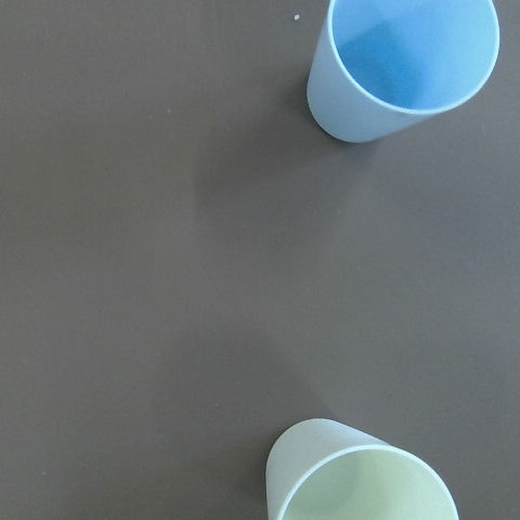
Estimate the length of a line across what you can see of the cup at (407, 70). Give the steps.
Physical size ≈ 8.4 cm
Edges: (311, 70), (491, 70)
Apparent size = 491 − 311 = 180 px
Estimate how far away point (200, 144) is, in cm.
28.3
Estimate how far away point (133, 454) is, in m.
0.269
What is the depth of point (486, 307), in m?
0.296
